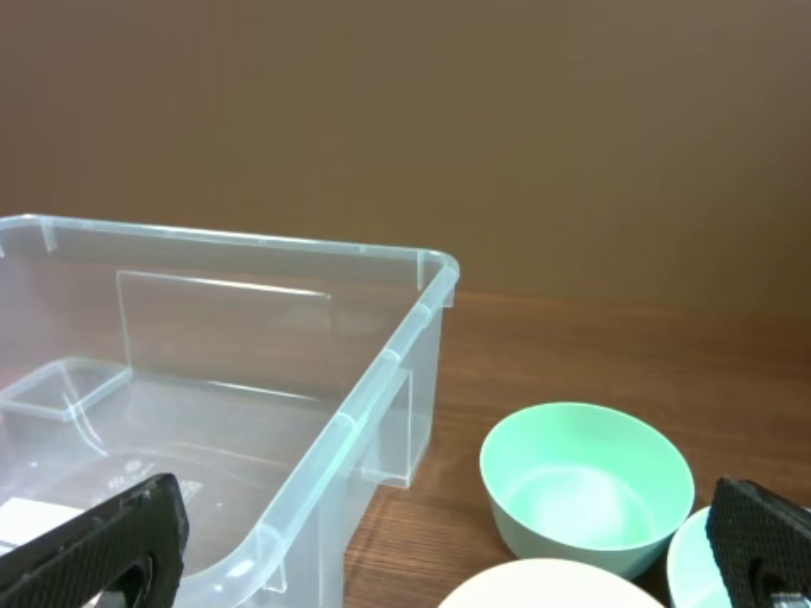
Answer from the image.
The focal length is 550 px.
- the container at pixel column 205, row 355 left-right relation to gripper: Left.
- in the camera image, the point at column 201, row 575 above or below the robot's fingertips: Below.
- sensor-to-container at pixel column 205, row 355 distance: 45.0 centimetres.
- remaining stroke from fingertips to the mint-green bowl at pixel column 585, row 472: 21.3 centimetres.
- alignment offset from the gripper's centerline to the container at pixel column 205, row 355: 21.3 centimetres left and 15.6 centimetres down.
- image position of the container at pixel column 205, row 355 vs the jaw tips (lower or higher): Higher.
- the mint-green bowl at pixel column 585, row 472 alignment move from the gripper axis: 8.1 centimetres right and 18.2 centimetres down.
